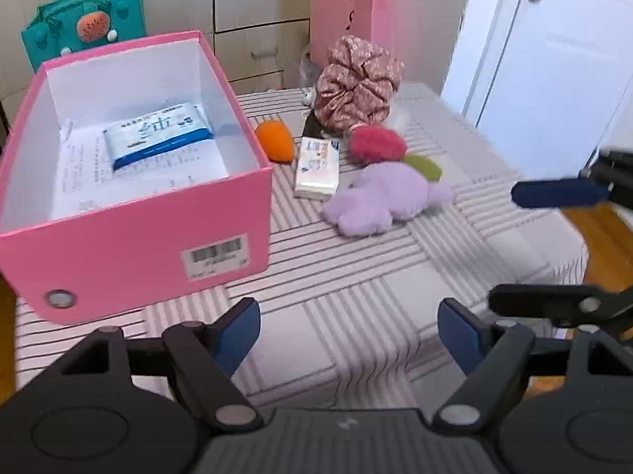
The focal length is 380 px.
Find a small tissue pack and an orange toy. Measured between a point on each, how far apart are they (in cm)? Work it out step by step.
Small tissue pack: pixel (317, 168), depth ≈ 38.2 cm
Orange toy: pixel (275, 142), depth ≈ 39.5 cm
Difference across the image ≈ 5.4 cm
Depth difference = 39.5 - 38.2 = 1.3 cm
Total distance = √(difference across the image² + depth difference²) = √(5.4² + 1.3²) = 5.6 cm
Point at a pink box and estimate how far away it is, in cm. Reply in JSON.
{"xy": [136, 247], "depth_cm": 22.1}
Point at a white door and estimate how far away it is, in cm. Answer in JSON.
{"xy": [571, 27], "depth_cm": 80.0}
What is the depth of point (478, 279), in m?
0.337
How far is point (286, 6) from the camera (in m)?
1.116
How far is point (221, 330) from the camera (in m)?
0.110
